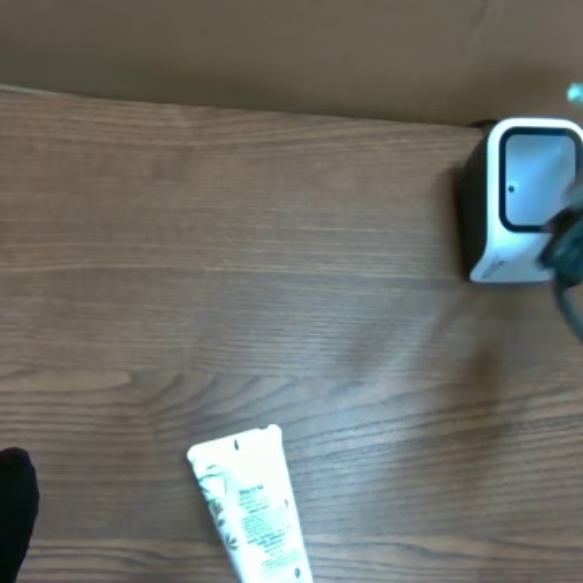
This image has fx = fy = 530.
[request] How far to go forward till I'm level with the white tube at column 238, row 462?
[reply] Approx. 21.8 centimetres.
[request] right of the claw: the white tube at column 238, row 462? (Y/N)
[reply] N.
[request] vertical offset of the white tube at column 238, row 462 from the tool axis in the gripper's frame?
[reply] 20.6 centimetres down.
